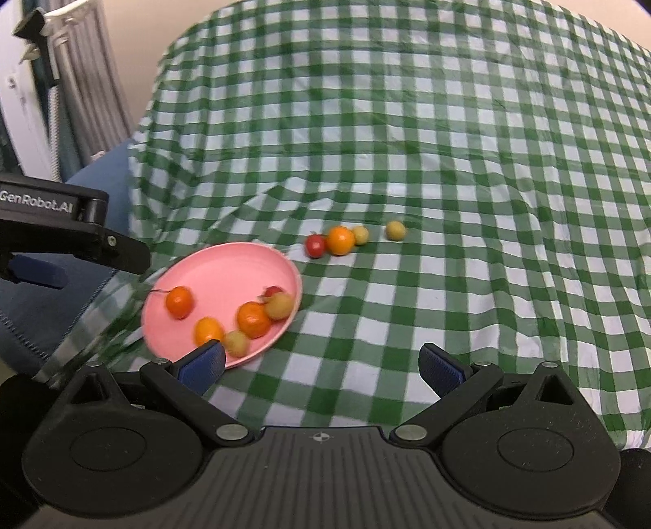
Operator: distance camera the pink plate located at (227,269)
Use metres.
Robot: Roughly 0.398 metres.
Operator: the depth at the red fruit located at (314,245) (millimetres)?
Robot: Roughly 413 millimetres.
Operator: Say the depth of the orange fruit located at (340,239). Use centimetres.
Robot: Roughly 40.6 centimetres.
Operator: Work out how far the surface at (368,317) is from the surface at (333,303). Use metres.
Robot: Roughly 0.046 metres.
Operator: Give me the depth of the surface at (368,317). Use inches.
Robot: Roughly 13.0 inches.
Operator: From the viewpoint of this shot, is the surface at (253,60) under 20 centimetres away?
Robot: No.
